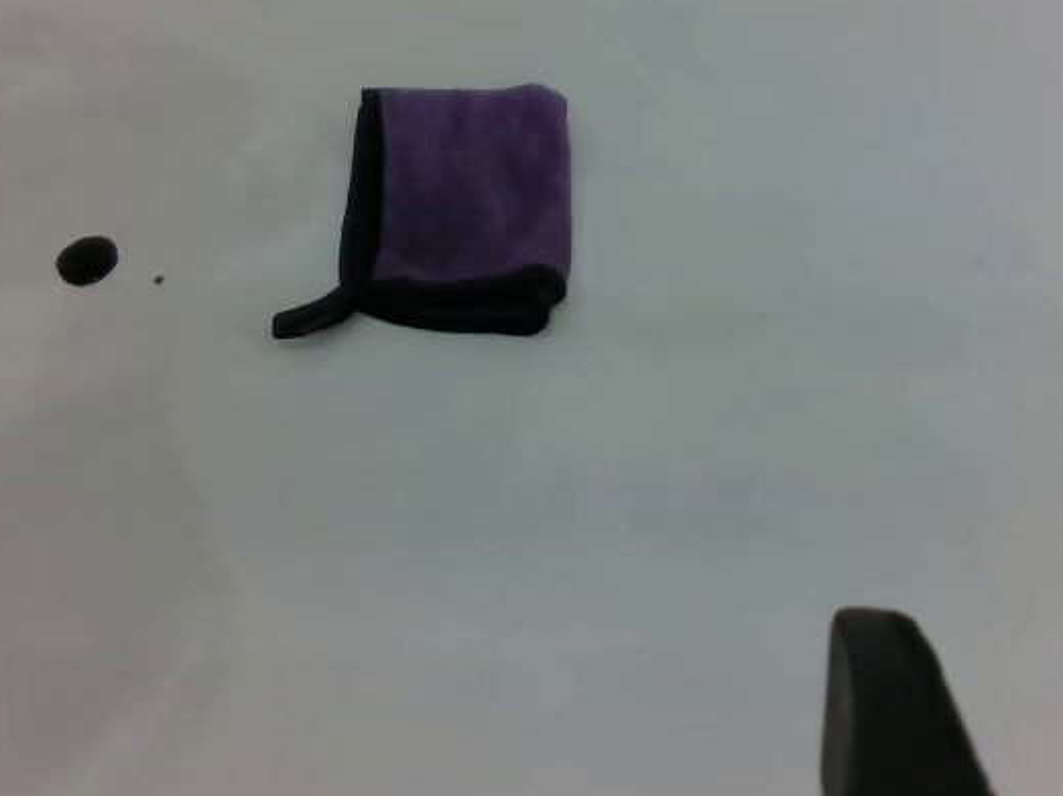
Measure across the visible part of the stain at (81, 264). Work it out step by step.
Real span ≈ 2.8 cm
Edges: (61, 279), (113, 244)
Apparent span = sqrt((113 - 61)^2 + (279 - 244)^2) = 63 px
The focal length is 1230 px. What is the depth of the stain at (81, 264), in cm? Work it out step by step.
Depth = focal length * real span / apparent span = 1230 * 2.8 / 63 = 54.7 cm
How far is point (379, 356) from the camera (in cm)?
54.5
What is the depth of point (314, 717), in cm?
46.5
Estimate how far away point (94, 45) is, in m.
0.64
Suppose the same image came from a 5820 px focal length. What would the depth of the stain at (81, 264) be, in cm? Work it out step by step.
Depth = focal length * real span / apparent span = 5820 * 2.8 / 63 = 258.7 cm
